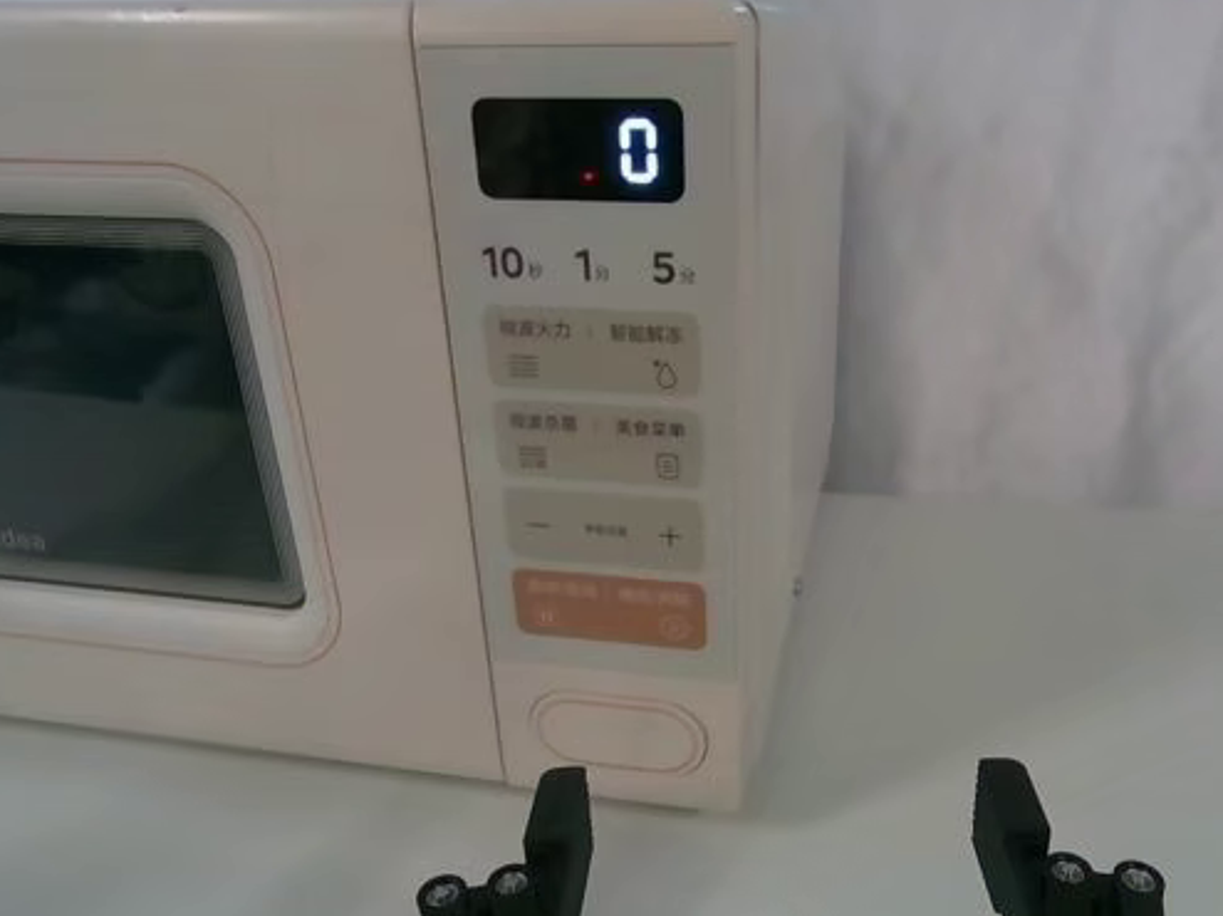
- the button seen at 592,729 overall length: 2 inches.
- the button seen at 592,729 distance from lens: 12 inches.
